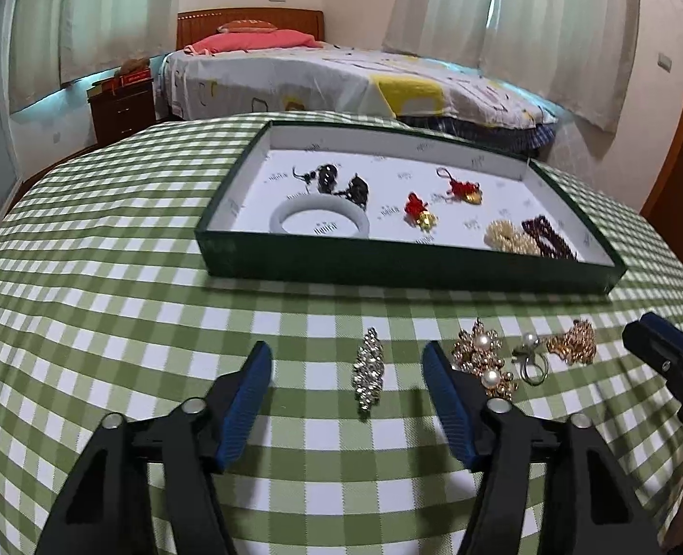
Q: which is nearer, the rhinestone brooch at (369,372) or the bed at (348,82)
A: The rhinestone brooch.
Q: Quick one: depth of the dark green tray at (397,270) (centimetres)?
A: 16.5 centimetres, roughly.
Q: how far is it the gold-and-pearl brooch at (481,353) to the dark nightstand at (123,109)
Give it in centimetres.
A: My estimate is 214.8 centimetres.
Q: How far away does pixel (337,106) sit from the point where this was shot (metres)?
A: Its depth is about 0.521 metres.
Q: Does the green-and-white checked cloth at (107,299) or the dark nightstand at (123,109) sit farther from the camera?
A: The dark nightstand, by depth.
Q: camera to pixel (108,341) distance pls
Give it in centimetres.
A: 12.7 centimetres or so.
